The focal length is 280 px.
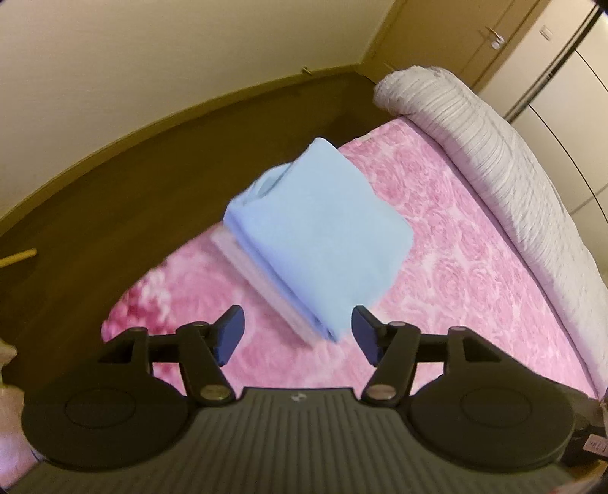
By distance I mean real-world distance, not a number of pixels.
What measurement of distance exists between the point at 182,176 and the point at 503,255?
1198 mm

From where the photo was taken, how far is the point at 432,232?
610 millimetres

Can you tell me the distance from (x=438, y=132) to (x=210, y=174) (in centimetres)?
88.5

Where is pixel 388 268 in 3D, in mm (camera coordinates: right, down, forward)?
(128, 41, 386)

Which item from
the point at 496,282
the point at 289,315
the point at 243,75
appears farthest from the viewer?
the point at 243,75

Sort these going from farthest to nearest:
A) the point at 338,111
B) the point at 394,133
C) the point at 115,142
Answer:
the point at 338,111 > the point at 115,142 > the point at 394,133

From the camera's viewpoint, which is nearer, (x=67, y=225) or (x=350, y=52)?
(x=67, y=225)

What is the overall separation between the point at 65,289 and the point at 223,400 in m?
0.993

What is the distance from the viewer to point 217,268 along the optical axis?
0.381 metres

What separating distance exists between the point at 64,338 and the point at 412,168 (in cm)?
114.6

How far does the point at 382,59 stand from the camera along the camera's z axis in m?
1.882

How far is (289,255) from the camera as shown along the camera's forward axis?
1.079 ft

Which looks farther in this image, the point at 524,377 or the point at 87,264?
the point at 87,264

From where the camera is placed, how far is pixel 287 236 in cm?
33.4

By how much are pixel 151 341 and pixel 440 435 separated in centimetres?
8.9

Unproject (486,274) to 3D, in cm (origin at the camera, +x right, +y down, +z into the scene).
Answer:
(49.8, 9.4, 62.8)

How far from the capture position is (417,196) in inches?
25.32

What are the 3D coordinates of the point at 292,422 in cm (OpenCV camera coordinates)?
(-0.1, 3.8, 5.0)

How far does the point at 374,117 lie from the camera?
1751 millimetres

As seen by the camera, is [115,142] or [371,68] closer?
[115,142]

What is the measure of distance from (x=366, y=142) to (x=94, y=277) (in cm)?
93.3

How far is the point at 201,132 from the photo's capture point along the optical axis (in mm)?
1209

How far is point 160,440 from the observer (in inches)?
1.58
